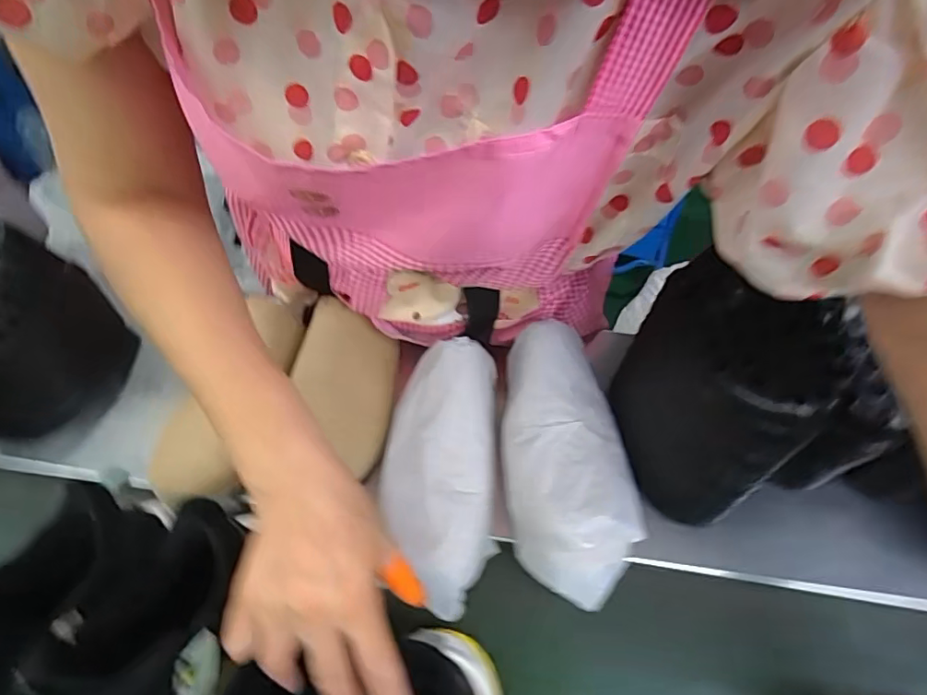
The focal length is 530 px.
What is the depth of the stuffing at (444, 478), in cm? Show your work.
Edges: (444, 340), (440, 619)
Physical size ≈ 23.9 cm
Size in pixels = √((444 − 440)² + (619 − 340)²) = 279 px
Depth = focal length × physical size ÷ size in pixels = 530 × 23.9 ÷ 279 = 45.4 cm
